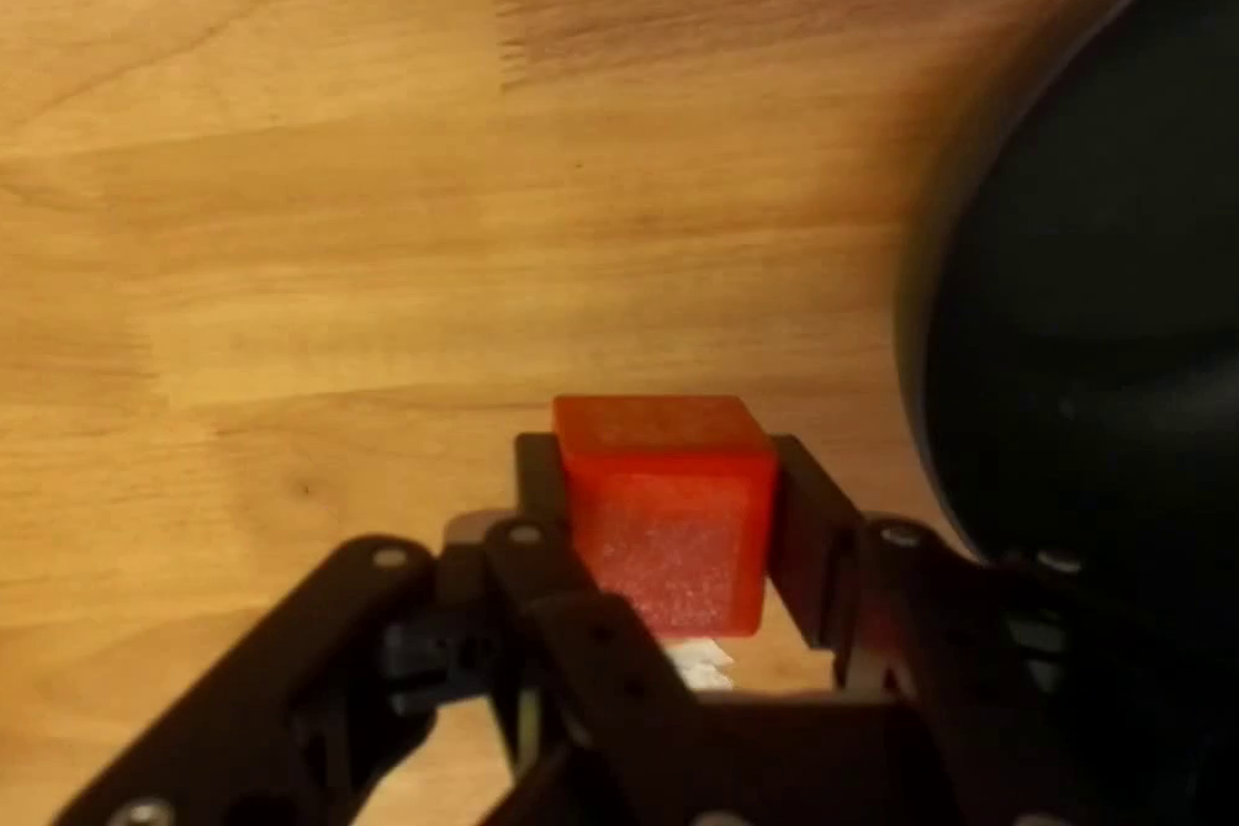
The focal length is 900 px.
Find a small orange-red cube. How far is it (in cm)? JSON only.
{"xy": [668, 457], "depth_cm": 15.0}
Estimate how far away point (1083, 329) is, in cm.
24.5
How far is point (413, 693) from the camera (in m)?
0.118
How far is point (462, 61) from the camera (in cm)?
22.6
